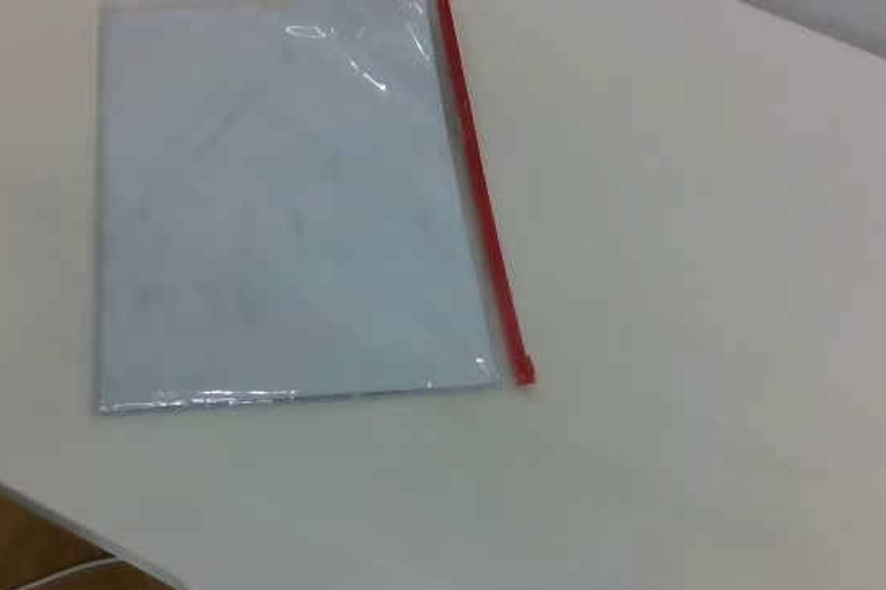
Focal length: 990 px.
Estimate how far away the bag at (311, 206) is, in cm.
59.1
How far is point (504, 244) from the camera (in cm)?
59.4
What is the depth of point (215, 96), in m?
0.638
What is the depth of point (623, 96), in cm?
66.2
